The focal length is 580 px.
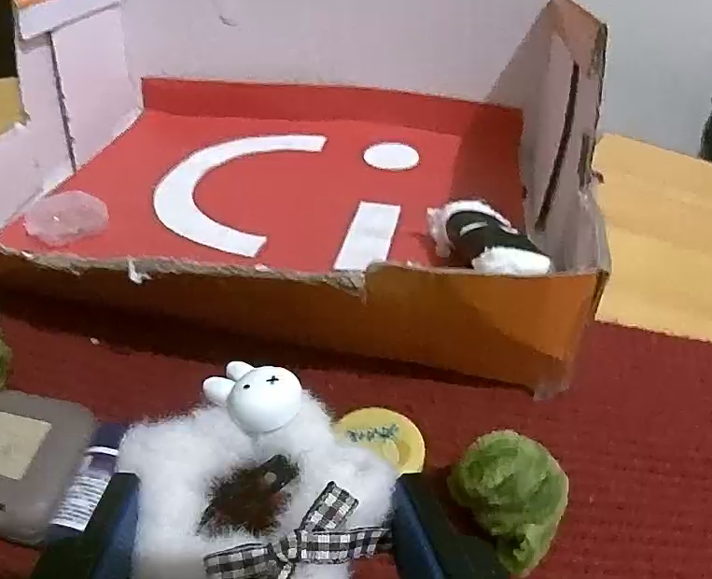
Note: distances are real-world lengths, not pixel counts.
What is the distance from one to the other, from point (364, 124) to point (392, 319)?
0.22 m

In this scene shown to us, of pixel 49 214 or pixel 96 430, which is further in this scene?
pixel 49 214

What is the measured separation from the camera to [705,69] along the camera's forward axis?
108.2cm

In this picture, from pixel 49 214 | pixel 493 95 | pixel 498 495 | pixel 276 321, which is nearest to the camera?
pixel 498 495

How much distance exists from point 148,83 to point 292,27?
0.11m

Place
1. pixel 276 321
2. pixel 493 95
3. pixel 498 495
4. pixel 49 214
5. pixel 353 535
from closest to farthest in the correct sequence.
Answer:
pixel 353 535, pixel 498 495, pixel 276 321, pixel 49 214, pixel 493 95

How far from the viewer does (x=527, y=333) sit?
0.18m

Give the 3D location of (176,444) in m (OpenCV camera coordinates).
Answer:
(-0.037, 0.032, 0.113)

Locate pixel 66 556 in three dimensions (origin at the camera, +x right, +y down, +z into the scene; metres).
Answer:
(-0.046, 0.043, 0.077)

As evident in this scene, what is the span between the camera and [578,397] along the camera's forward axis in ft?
0.66

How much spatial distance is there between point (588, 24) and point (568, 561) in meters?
0.20

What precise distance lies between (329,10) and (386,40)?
0.129 feet

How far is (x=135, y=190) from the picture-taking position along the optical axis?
0.30m

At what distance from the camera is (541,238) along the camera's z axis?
273 millimetres

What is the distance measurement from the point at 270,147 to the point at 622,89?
3.756 feet

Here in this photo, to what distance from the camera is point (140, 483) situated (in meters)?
0.11

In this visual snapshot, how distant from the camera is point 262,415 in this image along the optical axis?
0.11m

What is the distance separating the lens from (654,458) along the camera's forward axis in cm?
17.9

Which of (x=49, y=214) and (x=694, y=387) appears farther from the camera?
(x=49, y=214)

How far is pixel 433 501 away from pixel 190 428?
0.173 feet

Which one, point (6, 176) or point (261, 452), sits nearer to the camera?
point (261, 452)

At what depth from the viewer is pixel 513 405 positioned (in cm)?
19.6

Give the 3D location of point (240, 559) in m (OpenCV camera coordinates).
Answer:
(-0.020, 0.050, 0.096)
